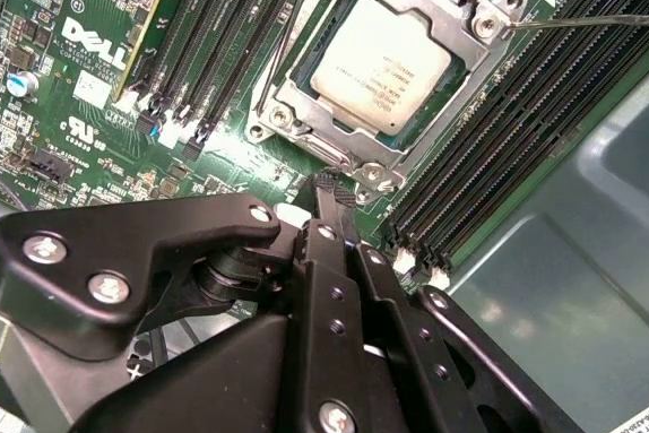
Set the gripper width for the cpu: how wide is it? Answer: 43 mm
Tell me the distance from the viewpoint to the cover. Answer: 158 mm
depth from camera for the green board Answer: 190 mm
